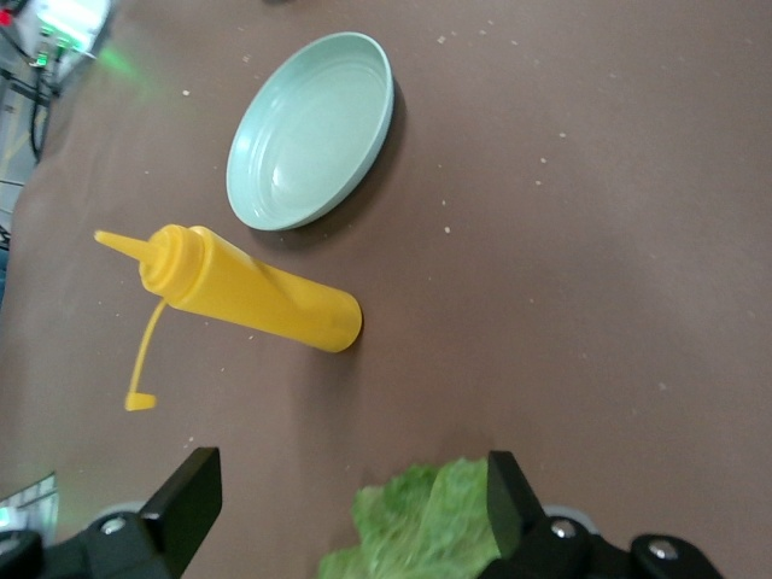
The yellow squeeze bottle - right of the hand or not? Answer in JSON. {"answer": false}
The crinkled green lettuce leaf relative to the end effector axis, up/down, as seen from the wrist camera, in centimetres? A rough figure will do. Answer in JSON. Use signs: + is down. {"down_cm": 7}
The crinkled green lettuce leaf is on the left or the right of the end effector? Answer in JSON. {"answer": "right"}
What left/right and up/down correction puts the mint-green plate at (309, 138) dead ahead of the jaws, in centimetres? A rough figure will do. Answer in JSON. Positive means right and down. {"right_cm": -6, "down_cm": -17}
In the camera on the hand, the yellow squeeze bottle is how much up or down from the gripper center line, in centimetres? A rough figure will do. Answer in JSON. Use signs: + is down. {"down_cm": -6}
